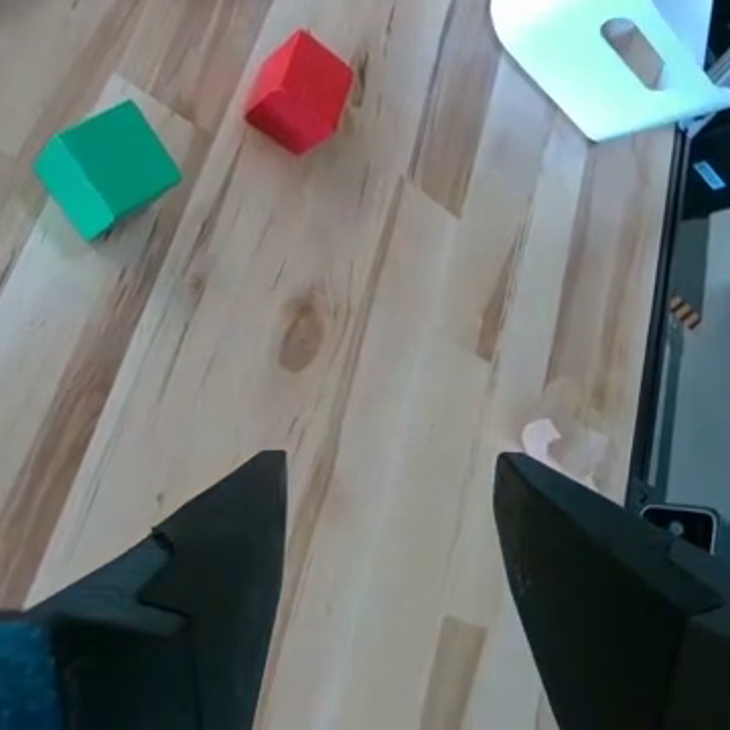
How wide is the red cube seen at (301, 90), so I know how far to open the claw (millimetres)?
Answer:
42 mm
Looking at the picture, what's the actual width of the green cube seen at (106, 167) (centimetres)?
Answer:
Probably around 4.2 cm.
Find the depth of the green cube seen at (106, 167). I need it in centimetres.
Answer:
Somewhere near 20.7 cm.
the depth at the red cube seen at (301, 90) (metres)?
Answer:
Depth: 0.256 m.
